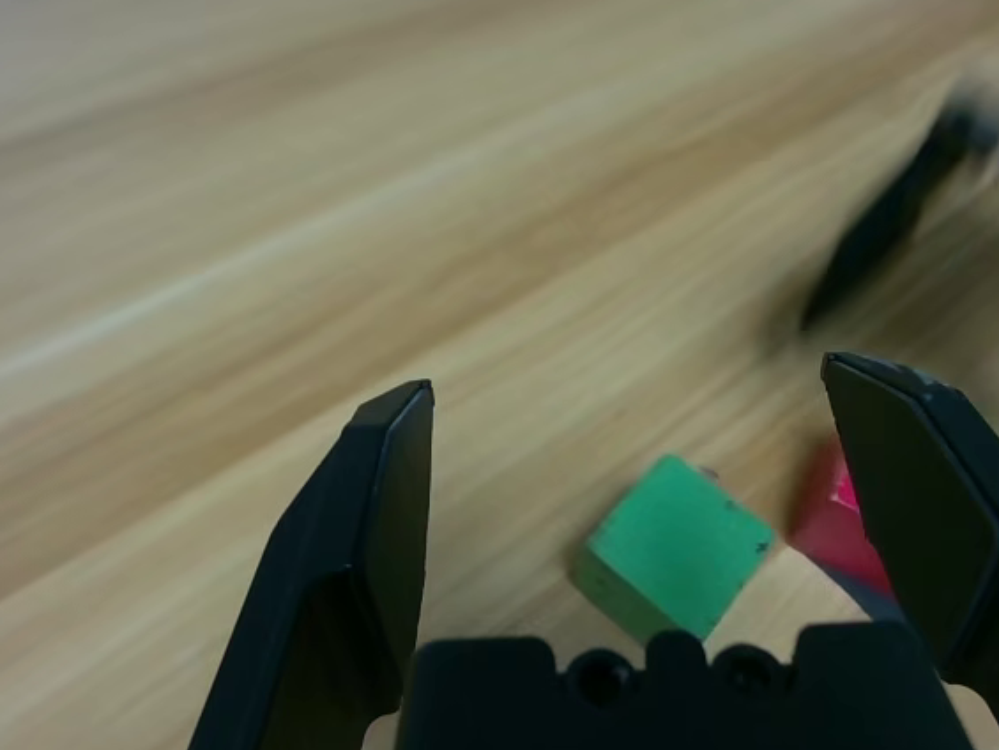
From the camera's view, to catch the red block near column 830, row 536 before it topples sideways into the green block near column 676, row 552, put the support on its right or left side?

Left.

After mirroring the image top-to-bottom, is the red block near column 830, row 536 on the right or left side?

Right.

